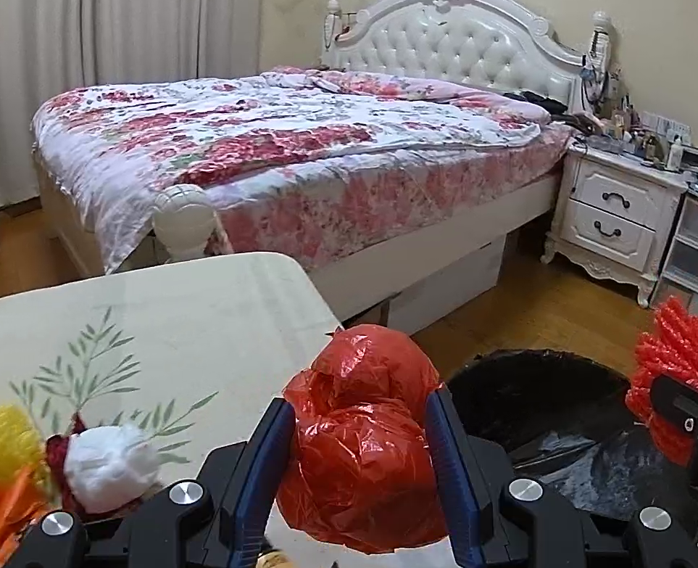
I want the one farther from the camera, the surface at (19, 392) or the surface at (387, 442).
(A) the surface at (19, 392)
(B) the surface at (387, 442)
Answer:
(A)
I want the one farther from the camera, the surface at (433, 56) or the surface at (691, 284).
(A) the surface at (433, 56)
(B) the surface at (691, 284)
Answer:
(A)
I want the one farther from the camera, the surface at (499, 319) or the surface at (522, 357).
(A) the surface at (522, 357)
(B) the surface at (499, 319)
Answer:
(B)
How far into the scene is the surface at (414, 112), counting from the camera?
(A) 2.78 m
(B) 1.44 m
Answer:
(B)
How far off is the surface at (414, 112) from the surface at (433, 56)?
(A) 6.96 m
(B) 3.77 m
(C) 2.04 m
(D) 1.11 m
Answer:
(D)
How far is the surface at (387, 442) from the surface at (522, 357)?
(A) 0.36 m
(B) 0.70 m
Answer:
(A)
